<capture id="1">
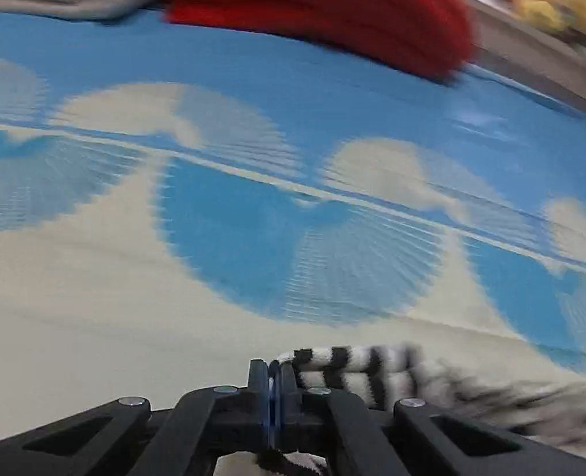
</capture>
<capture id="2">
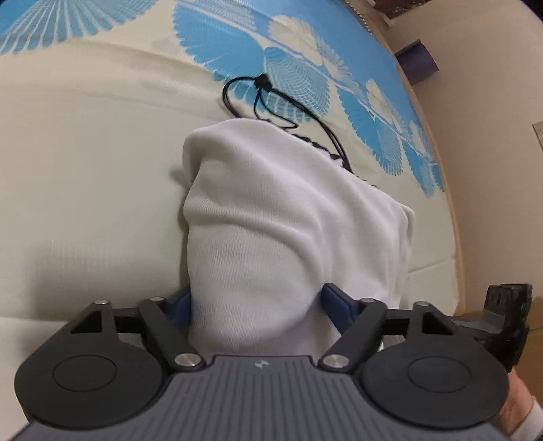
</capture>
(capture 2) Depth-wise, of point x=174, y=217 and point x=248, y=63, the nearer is point x=174, y=217.
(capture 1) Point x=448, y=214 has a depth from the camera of 446 millimeters.
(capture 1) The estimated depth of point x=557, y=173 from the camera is 638 millimeters.
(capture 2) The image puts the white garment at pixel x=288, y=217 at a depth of 127 millimeters.
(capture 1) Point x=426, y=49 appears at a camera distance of 719 millimeters.
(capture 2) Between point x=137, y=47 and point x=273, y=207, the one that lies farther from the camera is point x=137, y=47.
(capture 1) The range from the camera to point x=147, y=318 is 270 millimeters.
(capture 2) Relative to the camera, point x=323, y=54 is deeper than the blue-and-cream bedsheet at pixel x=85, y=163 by 283 millimeters.
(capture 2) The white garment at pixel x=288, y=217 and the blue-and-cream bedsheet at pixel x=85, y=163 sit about 133 millimeters from each other.
